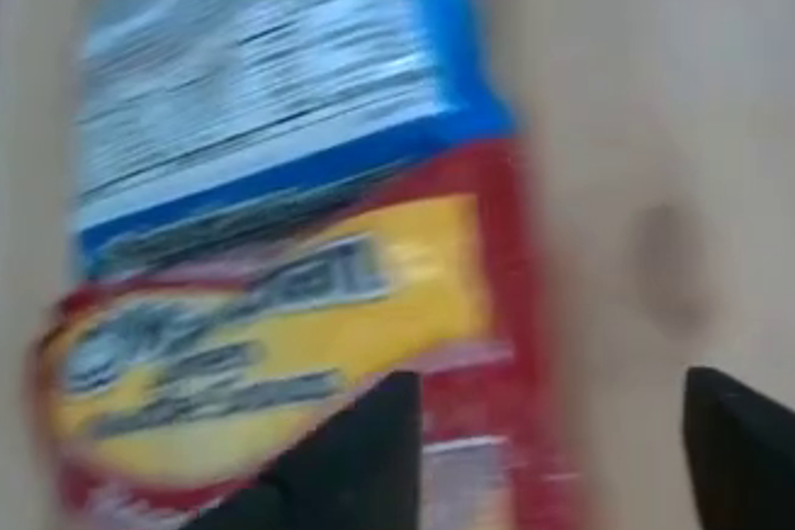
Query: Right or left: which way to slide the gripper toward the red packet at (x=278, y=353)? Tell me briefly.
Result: Left, as far as I can tell.
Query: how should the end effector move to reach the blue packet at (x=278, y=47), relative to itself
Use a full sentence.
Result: Move 0.064 m to the left, 0.037 m up and 0.110 m forward.
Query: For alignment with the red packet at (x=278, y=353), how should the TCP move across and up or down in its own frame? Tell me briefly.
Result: Go 0.057 m to the left and 0.023 m down.
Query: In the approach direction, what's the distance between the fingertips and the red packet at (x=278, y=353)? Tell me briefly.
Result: Looks like 0.059 m.
